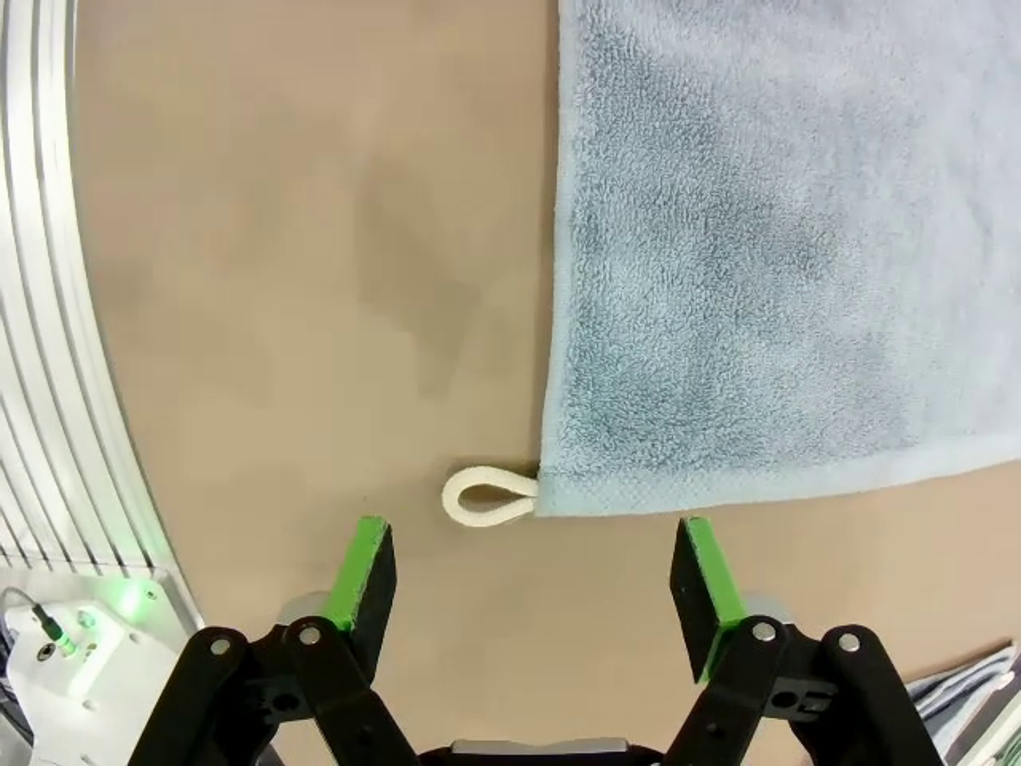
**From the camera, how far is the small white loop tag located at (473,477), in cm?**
18.7 cm

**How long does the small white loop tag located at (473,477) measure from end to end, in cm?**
3.1 cm

